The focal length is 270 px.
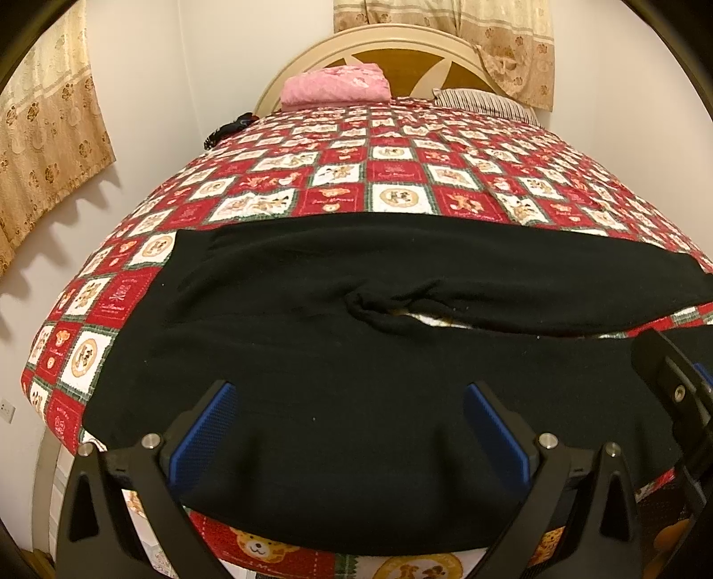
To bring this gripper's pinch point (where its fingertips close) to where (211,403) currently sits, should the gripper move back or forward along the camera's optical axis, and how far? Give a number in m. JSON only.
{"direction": "back", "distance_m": 0.042}

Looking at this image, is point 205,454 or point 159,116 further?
point 159,116

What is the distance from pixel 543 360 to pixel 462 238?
0.473 ft

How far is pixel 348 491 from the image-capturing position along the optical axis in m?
0.119

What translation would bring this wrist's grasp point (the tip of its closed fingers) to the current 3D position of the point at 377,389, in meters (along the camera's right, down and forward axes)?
(0.018, 0.018, 0.030)

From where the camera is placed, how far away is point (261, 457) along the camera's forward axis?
134 mm

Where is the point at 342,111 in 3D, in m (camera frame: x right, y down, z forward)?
(-0.030, -0.844, 0.984)

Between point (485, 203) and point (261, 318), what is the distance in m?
0.326

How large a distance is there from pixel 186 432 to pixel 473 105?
163.3 centimetres

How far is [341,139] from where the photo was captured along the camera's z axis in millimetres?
587

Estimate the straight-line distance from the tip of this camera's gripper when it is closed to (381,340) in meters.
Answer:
0.059

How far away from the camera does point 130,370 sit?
0.571ft

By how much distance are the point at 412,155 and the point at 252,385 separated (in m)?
0.469

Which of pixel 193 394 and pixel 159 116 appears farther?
pixel 159 116

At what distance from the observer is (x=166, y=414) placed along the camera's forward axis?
151 mm

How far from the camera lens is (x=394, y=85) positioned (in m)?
1.262

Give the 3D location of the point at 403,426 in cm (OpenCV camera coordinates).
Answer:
(3.1, 7.0, 14.3)

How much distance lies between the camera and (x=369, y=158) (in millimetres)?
441

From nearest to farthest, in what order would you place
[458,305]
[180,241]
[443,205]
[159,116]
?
[458,305] < [180,241] < [443,205] < [159,116]

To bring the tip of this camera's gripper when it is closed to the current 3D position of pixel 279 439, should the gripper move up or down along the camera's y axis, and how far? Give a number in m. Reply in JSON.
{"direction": "down", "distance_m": 0.044}

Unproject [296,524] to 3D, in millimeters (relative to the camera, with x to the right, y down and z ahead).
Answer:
(-27, 115, 106)

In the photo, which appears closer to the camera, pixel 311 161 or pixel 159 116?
pixel 311 161

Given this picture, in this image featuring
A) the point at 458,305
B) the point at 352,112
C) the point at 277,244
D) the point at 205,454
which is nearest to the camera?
the point at 205,454

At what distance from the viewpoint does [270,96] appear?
1366mm

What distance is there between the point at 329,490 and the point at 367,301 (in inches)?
5.03

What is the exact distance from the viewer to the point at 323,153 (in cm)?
49.2

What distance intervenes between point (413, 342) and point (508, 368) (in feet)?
0.230
